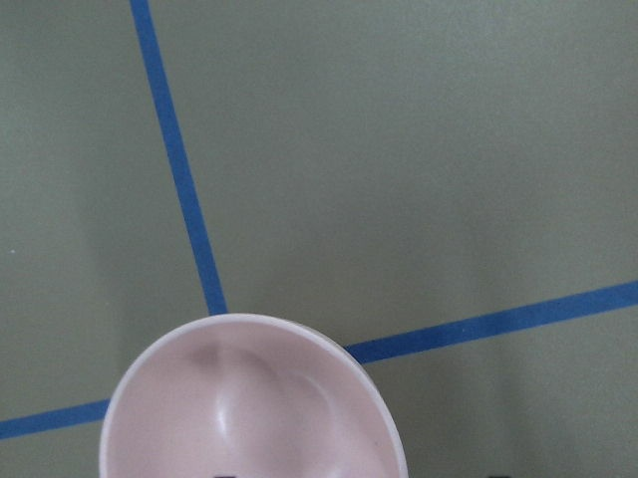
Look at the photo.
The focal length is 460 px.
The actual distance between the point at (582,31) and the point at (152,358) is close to 23.1 cm.
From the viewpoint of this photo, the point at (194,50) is 23.5 cm away.
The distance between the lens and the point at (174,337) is 18.6 cm.
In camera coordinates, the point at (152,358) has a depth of 18.6 cm.
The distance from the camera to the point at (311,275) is 22.3 cm.
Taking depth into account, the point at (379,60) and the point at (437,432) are 17.6 cm apart.
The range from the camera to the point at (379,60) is 21.8 cm.
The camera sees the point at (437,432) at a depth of 21.1 cm.
